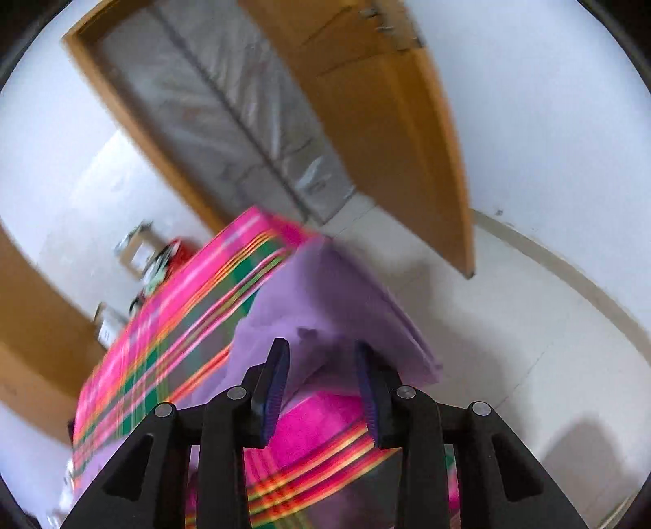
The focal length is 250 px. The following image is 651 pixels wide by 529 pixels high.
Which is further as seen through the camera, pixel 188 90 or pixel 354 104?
pixel 188 90

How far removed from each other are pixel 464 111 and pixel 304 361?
3.100 feet

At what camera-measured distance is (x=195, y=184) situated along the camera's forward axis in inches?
43.74

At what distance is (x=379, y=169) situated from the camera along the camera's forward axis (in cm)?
104.4

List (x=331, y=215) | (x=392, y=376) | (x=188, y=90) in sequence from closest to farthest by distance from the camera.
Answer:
(x=392, y=376) → (x=188, y=90) → (x=331, y=215)

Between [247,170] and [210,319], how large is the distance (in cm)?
127.7

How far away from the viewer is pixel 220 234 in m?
0.407

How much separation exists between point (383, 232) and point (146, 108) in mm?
1464

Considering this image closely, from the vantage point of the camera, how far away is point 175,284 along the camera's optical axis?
1.276 feet

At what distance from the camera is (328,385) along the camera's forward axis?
139 mm

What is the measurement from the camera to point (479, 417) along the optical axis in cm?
6.0

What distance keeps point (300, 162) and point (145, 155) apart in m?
0.901

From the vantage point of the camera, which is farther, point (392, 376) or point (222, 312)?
point (222, 312)

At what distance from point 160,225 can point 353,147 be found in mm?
1019

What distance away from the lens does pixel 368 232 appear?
4.321 feet

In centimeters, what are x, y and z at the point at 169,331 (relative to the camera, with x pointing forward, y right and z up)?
(30.2, -21.9, -7.3)

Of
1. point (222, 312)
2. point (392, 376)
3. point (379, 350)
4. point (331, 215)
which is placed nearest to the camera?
point (392, 376)

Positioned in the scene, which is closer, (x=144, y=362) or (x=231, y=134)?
(x=144, y=362)

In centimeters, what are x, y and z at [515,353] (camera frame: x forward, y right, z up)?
(62.6, 62.8, -24.0)

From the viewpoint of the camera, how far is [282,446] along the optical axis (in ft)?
0.448

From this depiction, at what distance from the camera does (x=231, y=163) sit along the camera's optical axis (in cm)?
124.1

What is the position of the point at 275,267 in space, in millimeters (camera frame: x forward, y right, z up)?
(261, -52, 13)

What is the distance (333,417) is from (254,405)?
81mm
